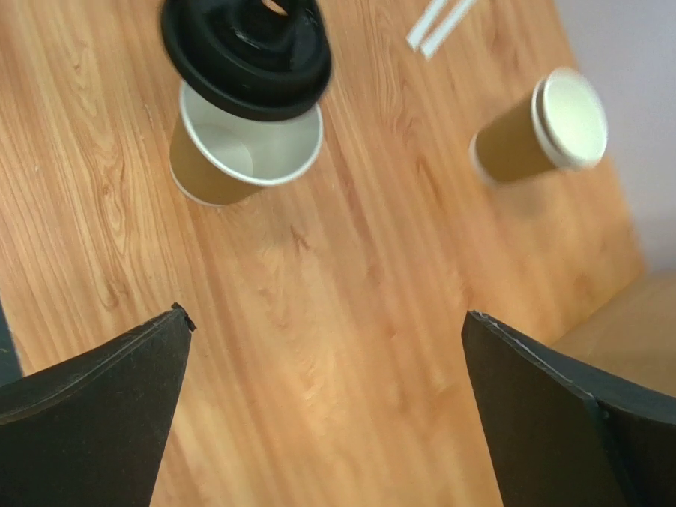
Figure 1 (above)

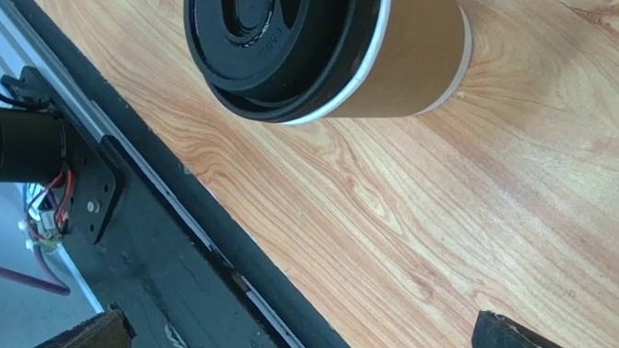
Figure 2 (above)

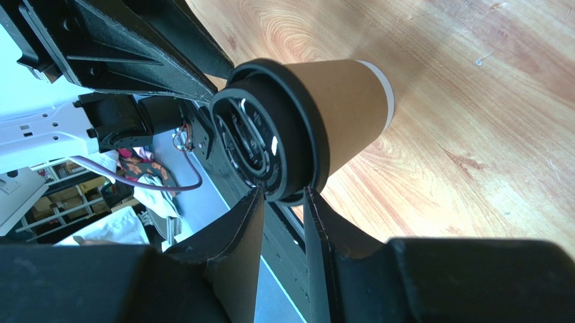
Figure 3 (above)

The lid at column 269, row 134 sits 3 centimeters from the gripper's fingertips.
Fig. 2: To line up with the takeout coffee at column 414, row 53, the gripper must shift right.
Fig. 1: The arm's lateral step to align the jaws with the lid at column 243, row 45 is 4 centimeters to the left.
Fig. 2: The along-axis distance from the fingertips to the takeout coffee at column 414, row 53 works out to 13 centimeters.
